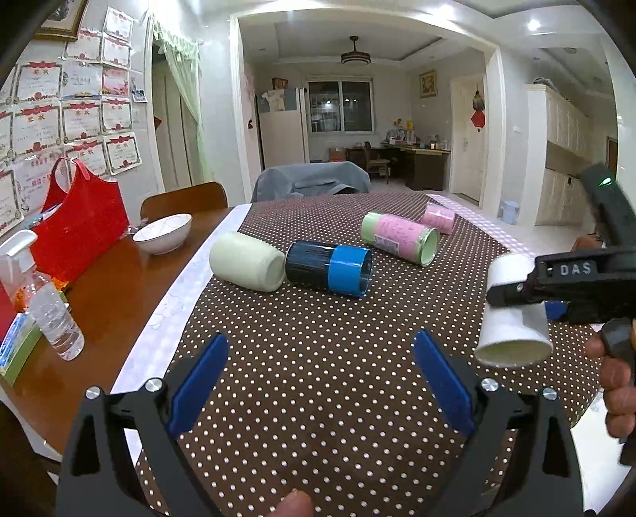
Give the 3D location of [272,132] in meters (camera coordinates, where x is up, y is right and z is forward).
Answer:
(2.076, -0.731, 3.341)

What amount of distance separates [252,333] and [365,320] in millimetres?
137

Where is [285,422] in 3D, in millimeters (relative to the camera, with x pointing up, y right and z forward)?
(-135, -29, 179)

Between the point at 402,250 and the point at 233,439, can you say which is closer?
the point at 233,439

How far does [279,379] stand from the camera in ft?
0.72

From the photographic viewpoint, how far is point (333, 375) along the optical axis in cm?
22.2

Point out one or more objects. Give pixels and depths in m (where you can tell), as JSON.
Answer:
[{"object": "bowl", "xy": [163, 233]}, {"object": "tablecloth", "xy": [318, 338], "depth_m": 0.268}]

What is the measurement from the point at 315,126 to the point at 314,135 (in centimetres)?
19.1

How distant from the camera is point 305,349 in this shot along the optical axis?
254mm

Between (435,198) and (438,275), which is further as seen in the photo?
(435,198)

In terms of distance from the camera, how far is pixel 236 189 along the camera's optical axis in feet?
7.38

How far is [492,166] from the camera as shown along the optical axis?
8.053 ft

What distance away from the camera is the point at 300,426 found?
0.17 meters

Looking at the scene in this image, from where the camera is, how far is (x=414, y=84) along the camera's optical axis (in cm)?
375.3

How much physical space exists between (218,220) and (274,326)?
1.638 ft

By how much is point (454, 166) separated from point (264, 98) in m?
3.25

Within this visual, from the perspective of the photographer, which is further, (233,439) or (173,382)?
(233,439)

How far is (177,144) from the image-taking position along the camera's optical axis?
179.7cm
